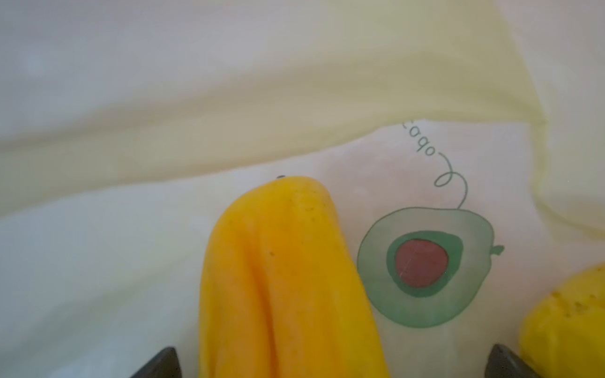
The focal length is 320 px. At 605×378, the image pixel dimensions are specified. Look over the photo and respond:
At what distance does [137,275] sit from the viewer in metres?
0.132

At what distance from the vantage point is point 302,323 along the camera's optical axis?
9.4cm

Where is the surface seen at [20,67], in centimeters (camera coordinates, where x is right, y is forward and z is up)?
(-16.1, 19.7, 6.6)

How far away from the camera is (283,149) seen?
0.523 feet

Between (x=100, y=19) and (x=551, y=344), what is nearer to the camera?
(x=551, y=344)

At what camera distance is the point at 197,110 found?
175mm

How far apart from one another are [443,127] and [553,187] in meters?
0.058

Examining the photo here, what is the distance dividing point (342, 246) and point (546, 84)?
16.7cm

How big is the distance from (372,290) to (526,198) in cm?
8.5

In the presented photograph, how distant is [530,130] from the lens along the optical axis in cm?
15.8

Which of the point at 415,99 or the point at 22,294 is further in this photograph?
the point at 415,99

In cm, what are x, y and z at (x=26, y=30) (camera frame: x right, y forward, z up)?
(-17.3, 21.5, 9.4)

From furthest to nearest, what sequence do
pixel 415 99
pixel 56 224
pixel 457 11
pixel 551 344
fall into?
pixel 457 11, pixel 415 99, pixel 56 224, pixel 551 344

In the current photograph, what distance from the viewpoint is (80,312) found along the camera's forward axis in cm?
12.6

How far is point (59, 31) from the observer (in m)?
0.213

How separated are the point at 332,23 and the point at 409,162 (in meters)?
0.112

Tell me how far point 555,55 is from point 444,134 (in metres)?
0.106

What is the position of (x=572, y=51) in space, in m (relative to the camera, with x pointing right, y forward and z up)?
(0.177, 0.188, 0.084)

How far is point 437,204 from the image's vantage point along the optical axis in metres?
0.139

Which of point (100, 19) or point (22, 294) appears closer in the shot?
point (22, 294)

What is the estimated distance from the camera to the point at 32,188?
0.508ft

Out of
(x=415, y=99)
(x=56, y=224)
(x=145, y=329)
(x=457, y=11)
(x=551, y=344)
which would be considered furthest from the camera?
(x=457, y=11)

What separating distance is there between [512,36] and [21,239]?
11.31 inches
